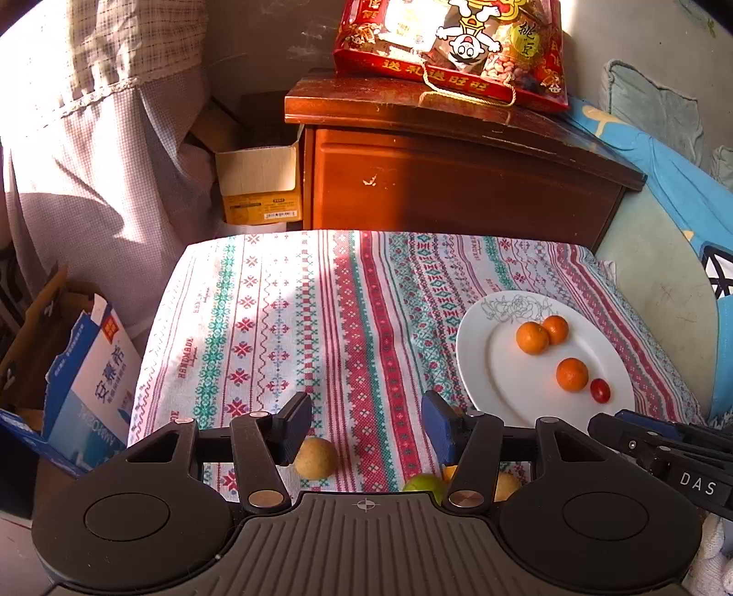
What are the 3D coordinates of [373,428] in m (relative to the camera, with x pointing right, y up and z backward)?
(0.004, -0.084, -0.248)

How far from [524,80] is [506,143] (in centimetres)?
25.2

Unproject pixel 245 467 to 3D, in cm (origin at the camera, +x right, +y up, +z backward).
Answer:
(-2.9, -3.5, -7.0)

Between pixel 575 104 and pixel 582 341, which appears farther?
pixel 575 104

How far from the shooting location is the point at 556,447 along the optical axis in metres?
0.074

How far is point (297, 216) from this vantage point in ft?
1.773

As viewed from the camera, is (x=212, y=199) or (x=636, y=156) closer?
(x=636, y=156)

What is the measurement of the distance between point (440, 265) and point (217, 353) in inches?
10.05

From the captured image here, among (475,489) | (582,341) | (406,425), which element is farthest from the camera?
(582,341)

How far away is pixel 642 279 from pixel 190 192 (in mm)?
685

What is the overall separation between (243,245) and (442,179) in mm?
242

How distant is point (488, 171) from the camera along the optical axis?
36.4 centimetres

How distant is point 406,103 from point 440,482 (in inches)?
13.34

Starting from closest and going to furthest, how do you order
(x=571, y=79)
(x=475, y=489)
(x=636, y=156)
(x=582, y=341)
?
(x=475, y=489)
(x=582, y=341)
(x=636, y=156)
(x=571, y=79)

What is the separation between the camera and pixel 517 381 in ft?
0.935

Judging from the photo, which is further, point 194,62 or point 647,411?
point 194,62

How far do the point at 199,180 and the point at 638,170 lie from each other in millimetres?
651

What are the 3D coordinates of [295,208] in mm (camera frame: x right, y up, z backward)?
(-118, 177, -530)

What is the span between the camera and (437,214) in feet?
1.335

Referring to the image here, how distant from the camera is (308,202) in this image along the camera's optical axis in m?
0.391

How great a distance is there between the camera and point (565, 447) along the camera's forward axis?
7.7 centimetres

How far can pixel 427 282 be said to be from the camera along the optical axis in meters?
0.362

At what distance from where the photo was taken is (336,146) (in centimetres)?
33.6
